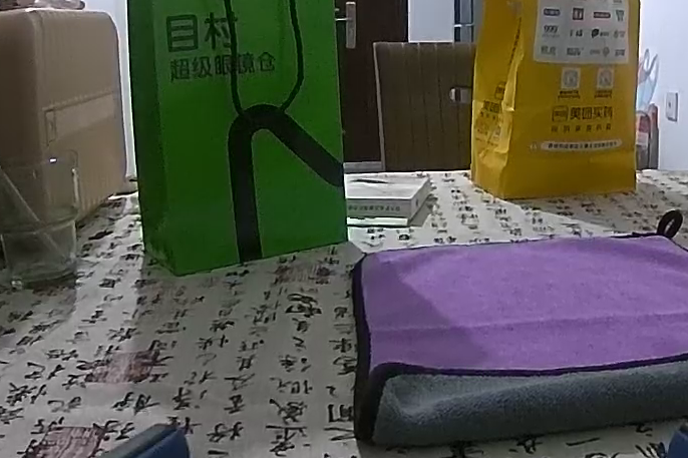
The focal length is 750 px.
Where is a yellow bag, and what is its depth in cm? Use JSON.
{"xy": [560, 33], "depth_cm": 78.4}
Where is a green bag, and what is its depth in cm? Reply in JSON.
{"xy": [231, 33], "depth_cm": 58.3}
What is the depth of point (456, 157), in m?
1.588
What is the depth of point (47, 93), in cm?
61.8
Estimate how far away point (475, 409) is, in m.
0.351
